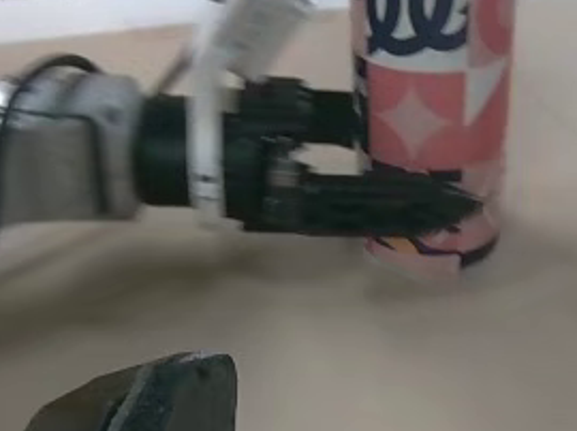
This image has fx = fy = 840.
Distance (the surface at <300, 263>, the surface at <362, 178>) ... 2.3 inches.
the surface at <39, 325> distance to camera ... 14.3 inches.
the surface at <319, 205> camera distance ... 13.4 inches.
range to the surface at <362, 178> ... 13.5 inches.
